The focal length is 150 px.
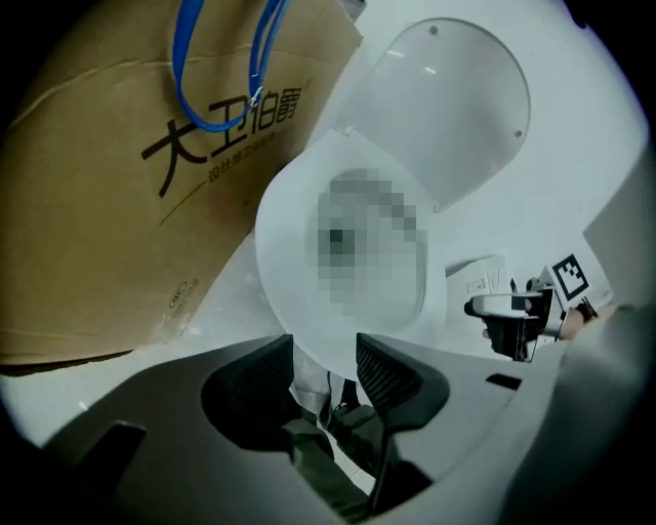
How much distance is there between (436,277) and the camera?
279mm

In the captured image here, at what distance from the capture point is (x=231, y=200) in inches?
10.98

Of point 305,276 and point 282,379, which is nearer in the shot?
point 282,379

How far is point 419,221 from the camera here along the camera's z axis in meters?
0.33

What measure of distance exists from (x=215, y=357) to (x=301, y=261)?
0.388 feet

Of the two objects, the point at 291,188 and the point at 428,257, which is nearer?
the point at 291,188

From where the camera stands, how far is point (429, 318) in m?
0.24

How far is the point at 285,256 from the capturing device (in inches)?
6.16

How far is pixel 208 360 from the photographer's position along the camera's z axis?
6.6 centimetres

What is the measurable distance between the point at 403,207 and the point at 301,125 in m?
0.36

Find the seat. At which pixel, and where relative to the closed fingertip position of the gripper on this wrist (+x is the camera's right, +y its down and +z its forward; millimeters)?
(283, 257), offset (-53, -56, 45)

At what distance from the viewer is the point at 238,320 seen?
16.09 inches

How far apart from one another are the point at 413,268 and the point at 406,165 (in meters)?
0.25

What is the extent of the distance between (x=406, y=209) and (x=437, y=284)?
0.18 meters

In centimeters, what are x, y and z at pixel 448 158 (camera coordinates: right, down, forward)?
(28.1, -23.8, 26.8)

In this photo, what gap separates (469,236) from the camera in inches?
25.89

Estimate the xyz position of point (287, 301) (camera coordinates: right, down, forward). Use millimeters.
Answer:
(-40, 41, 146)

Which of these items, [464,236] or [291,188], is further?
[464,236]
